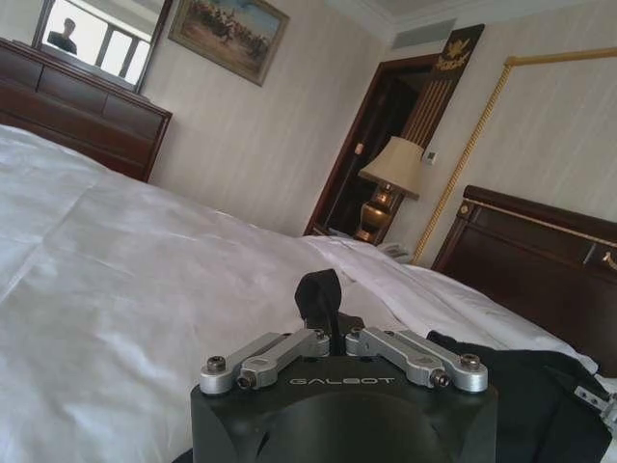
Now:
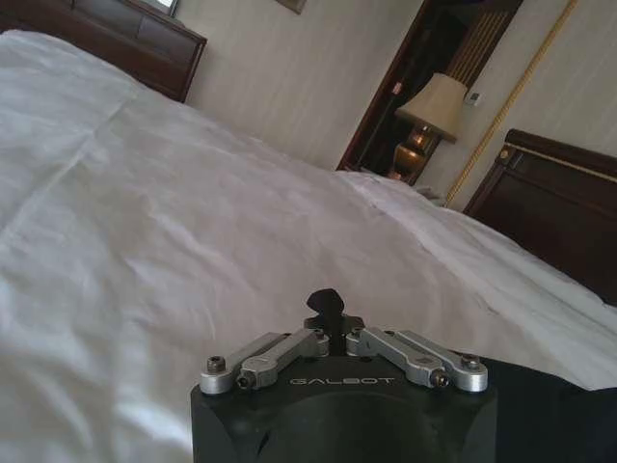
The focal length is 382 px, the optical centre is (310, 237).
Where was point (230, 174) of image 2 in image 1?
[192, 263]
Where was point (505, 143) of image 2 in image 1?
[464, 198]
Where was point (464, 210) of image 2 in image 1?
[432, 266]
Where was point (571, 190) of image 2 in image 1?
[529, 241]
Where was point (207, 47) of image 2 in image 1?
[173, 121]
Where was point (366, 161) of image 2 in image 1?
[334, 221]
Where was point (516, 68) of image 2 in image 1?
[465, 130]
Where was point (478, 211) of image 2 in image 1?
[446, 266]
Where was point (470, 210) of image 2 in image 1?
[438, 265]
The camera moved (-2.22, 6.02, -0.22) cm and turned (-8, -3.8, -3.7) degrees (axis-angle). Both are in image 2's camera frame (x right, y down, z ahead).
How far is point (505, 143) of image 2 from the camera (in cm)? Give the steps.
Match in image 1: (464, 198)
Lens distortion: small
Corrected for the turn = (464, 198) rotated by (8, 3.8, 3.7) degrees = (502, 152)
Shift in y = 152 - 143 = 9 px, too small to triangulate
Depth ≈ 206.7 cm
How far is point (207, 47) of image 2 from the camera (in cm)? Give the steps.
Match in image 1: (173, 121)
Lens distortion: small
Corrected for the turn = (173, 121) rotated by (8, 3.8, 3.7) degrees = (204, 55)
Shift in y = 55 - 47 = 8 px, too small to triangulate
Depth ≈ 298.1 cm
